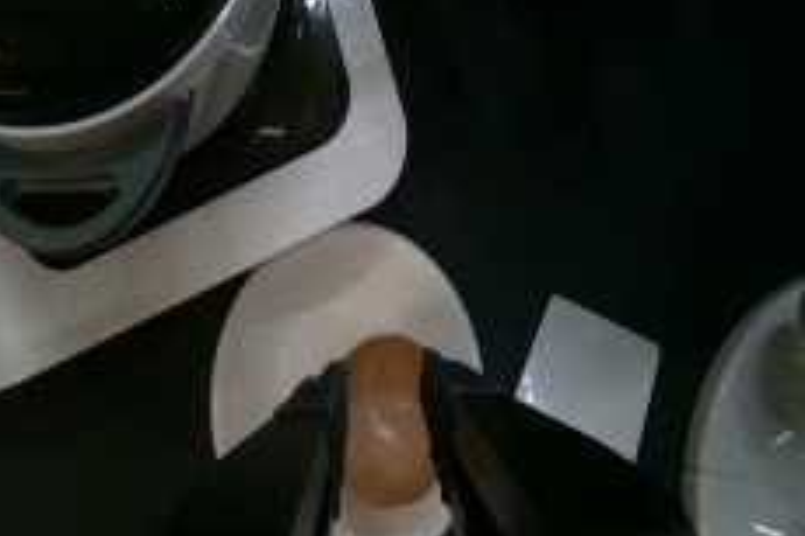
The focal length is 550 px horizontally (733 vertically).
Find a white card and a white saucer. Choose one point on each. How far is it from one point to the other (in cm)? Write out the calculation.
White card: pixel (586, 373), depth ~ 27.6 cm
White saucer: pixel (295, 362), depth ~ 26.5 cm
Difference across the image ~ 14.5 cm
Depth difference = 27.6 - 26.5 = 1.1 cm
Distance = sqrt(difference across the image**2 + depth difference**2) = sqrt(14.5**2 + 1.1**2) = 14.5 cm
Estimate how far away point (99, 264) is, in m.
0.241
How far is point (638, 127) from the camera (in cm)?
28.7
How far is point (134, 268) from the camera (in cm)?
24.0
